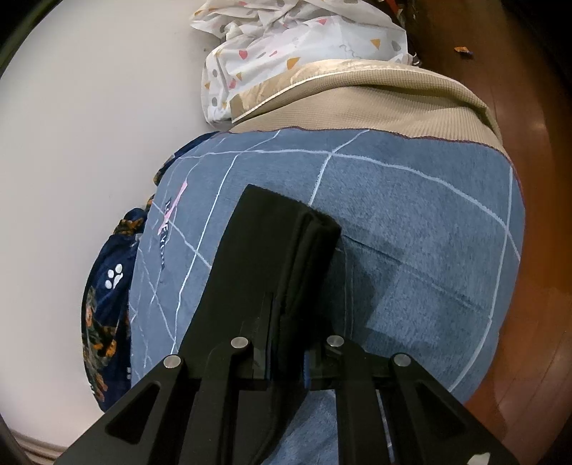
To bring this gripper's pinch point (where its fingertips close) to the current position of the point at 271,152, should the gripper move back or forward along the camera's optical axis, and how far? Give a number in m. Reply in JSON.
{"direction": "forward", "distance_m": 0.051}

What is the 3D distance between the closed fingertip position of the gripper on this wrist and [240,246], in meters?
0.06

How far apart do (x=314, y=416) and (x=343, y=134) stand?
190 millimetres

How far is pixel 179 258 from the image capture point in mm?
259

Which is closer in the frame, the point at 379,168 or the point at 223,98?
the point at 379,168

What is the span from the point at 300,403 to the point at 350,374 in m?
0.07

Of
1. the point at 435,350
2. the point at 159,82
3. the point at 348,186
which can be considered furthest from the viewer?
the point at 159,82

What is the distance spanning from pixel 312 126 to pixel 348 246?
7.62 inches

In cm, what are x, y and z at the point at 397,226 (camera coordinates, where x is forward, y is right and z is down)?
(9.5, 5.3, -0.7)

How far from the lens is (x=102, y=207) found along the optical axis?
1.494 ft

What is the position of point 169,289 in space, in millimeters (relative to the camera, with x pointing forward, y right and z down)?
(267, -157, 65)

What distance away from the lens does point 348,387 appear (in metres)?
0.06

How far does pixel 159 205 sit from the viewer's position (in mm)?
405

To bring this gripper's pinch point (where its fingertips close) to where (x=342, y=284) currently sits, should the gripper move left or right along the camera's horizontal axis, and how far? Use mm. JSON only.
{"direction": "right", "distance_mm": 28}

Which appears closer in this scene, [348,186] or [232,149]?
[348,186]

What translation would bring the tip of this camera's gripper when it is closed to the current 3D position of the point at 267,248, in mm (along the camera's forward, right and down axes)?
(8, -12, -33)

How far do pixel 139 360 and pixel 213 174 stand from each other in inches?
16.91

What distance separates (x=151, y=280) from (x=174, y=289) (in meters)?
0.13

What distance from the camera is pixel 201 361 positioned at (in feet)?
0.23

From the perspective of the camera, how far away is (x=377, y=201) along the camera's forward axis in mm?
104

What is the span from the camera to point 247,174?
7.42 inches

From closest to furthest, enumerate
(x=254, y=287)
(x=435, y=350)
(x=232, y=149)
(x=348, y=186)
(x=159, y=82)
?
(x=435, y=350)
(x=348, y=186)
(x=254, y=287)
(x=232, y=149)
(x=159, y=82)

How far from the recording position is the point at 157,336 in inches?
11.11

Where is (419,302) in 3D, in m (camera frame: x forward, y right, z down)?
(0.082, 0.059, 0.026)

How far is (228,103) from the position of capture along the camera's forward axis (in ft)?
1.49

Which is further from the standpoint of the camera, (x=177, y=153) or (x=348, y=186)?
(x=177, y=153)
